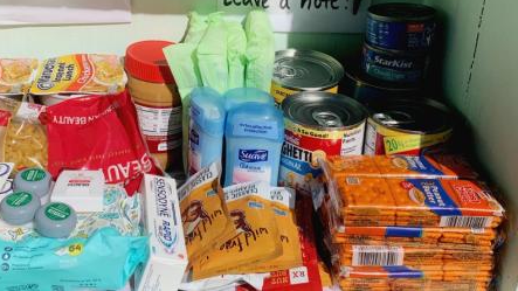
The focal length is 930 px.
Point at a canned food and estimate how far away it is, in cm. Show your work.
Location: (318, 134)
Endpoints: (280, 184), (349, 97)
Size in the image = sqrt((349 - 280)^2 + (184 - 97)^2) = 111 px
Actual size: about 9.8 cm
Distance from the camera = focal length * actual size / size in the image = 930 * 9.8 / 111 = 82.1 cm
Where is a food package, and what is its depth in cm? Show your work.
Location: (412, 202)
Endpoints: (330, 198), (503, 209)
Size in the image = sqrt((503 - 330)^2 + (209 - 198)^2) = 173 px
Actual size: about 13.9 cm
Distance from the camera = focal length * actual size / size in the image = 930 * 13.9 / 173 = 74.7 cm
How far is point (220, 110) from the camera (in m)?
0.814
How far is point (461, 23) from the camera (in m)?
0.857
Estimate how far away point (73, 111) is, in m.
0.853
